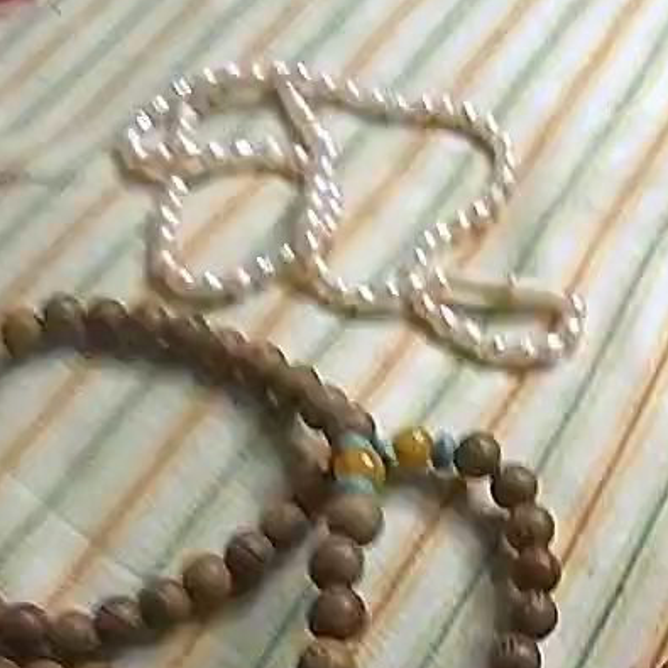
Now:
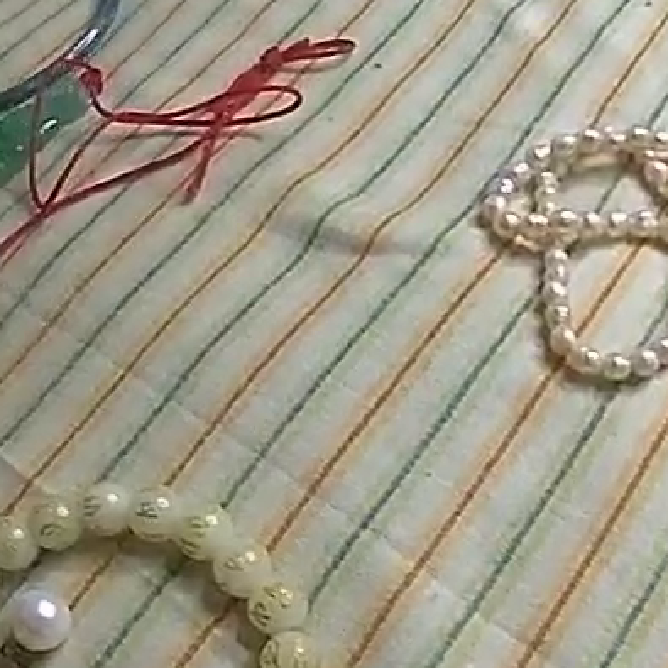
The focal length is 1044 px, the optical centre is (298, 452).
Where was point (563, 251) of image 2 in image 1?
[184, 181]
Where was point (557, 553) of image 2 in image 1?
[129, 459]
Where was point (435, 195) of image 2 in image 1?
[80, 130]
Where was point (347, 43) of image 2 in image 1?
out of view
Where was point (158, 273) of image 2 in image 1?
out of view
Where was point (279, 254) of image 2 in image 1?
out of view
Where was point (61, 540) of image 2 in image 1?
out of view
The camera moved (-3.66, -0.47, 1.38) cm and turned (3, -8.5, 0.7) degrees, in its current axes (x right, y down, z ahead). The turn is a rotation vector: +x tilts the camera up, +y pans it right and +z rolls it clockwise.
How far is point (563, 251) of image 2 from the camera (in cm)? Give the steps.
Match in image 1: (184, 181)
Lens distortion: too large to triangulate
Estimated depth ≈ 16.3 cm
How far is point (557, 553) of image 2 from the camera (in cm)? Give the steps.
Match in image 1: (129, 459)
Lens distortion: small
With the camera's turn undone = (129, 459) rotated by (-3, 8.5, -0.7) degrees = (286, 514)
Parallax in x = 286 − 557 = -271 px
Pixels from centre = 286 − 298 = -12 px
Depth = (focal length × move right − pixels from centre × move ahead) / parallax = (1044 × (-3.66) − (-12) × 1.38) / (-271) = (-3821.04 − (-16.56)) / (-271) = -3804.48 / (-271) = 14.0 cm
